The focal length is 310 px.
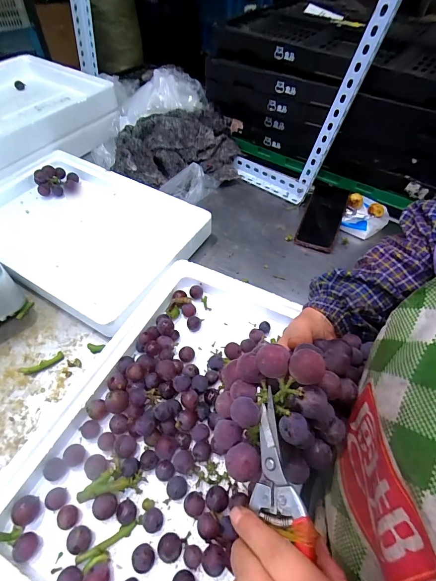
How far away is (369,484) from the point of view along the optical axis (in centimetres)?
24.2

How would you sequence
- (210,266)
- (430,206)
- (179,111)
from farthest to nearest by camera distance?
(179,111) → (210,266) → (430,206)

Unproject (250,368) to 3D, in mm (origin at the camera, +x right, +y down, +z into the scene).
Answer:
(26, 63, 254)

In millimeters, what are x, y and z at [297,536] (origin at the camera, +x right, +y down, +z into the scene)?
(52, 161, 204)

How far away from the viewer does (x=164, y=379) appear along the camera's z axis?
417mm

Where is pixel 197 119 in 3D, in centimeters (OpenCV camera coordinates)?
(-5.1, -42.3, 77.2)

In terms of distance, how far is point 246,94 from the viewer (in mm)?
684

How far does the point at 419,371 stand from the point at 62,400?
0.426 m

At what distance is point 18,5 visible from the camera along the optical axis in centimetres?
168.5

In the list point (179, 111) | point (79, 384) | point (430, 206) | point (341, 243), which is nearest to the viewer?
point (430, 206)

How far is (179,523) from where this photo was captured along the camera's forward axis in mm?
344

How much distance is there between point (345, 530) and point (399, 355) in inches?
5.76

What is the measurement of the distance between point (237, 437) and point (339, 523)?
4.24 inches

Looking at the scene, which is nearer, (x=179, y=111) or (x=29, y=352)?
(x=29, y=352)

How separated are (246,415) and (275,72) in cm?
65.6

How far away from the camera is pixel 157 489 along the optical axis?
0.363m

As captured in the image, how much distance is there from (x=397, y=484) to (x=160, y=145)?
74.5 centimetres

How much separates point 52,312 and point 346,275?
1.518 ft

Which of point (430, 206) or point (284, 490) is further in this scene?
point (430, 206)

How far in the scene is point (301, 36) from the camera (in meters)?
0.666

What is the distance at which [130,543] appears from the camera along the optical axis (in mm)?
332

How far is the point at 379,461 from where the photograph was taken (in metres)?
0.220

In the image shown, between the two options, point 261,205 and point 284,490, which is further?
point 261,205
